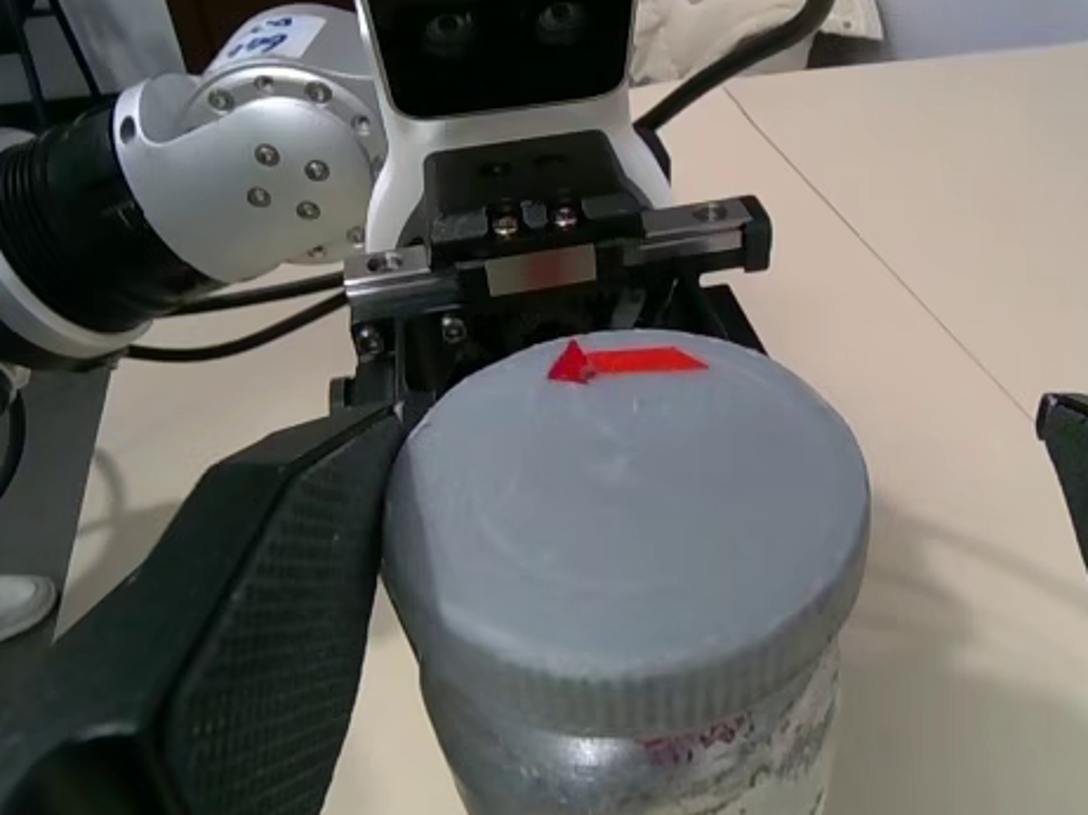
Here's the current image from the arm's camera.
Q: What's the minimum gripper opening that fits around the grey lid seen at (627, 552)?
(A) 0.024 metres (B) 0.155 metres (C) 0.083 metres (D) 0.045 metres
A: (D)
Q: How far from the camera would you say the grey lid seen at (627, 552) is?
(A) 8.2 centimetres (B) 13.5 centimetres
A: (A)
